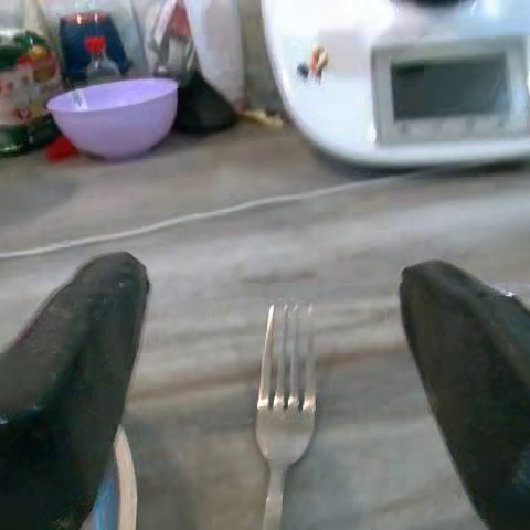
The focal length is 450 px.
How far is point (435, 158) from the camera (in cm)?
33.8
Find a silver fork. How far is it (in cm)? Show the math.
Location: (285, 416)
Edges: (257, 417), (314, 417)
Size in pixels = 314 - 257 = 57 px
Real size ≈ 2.2 cm
Depth = focal length * real size / size in pixels = 450 * 2.2 / 57 = 17.4 cm
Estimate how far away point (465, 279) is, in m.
0.084
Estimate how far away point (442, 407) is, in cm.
8.2
